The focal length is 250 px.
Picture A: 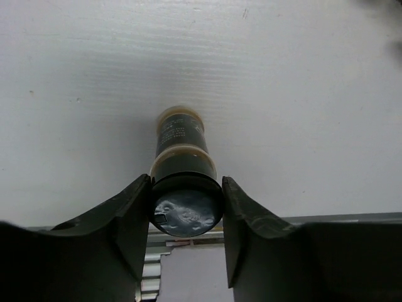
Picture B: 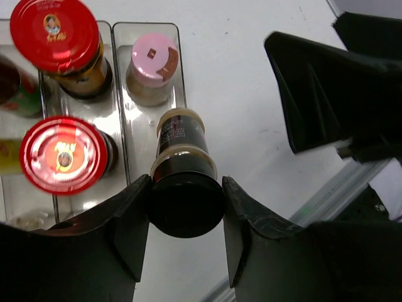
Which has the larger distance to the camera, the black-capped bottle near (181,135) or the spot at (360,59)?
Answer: I'd go with the black-capped bottle near (181,135).
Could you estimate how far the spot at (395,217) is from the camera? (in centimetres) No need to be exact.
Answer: Approximately 46 cm.
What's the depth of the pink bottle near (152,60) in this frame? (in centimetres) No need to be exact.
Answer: That's 24 cm.
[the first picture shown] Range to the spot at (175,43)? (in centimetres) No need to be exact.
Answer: Its depth is about 18 cm.
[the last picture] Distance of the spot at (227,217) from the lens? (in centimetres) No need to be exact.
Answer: It's about 12 cm away.
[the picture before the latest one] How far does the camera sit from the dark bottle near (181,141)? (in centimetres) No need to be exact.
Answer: About 16 cm.
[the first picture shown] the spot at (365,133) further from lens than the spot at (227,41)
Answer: Yes.
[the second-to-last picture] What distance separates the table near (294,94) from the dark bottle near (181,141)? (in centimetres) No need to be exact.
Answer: roughly 12 cm
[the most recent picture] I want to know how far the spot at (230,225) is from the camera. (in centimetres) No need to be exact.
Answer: Roughly 11 cm.
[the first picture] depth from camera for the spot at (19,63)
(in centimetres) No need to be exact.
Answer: The depth is 18 cm.
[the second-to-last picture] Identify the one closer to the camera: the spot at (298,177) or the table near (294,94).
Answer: Looks like the table near (294,94).
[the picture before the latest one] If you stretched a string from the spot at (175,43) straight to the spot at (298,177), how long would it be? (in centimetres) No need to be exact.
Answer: Close to 18 cm.
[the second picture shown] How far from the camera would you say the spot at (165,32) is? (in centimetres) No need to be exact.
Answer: Around 35 cm.
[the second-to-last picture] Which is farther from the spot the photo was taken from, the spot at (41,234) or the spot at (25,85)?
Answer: Farther: the spot at (25,85)
